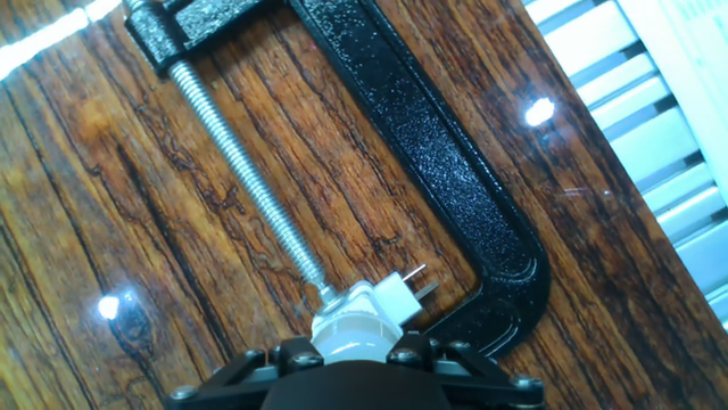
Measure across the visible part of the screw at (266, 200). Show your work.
True size ≈ 17.3 cm
Endpoints: (176, 63), (332, 300)
Size in pixels = √((332 − 176)² + (300 − 63)²) = 284 px
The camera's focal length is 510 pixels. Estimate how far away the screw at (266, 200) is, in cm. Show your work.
Distance = focal length × true size / size in pixels = 510 × 17.3 / 284 = 31.1 cm
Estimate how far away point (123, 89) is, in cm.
33.5
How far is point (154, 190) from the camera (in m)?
0.335
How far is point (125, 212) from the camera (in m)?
0.335
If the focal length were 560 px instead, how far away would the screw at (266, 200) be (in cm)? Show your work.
Distance = focal length × true size / size in pixels = 560 × 17.3 / 284 = 34.1 cm
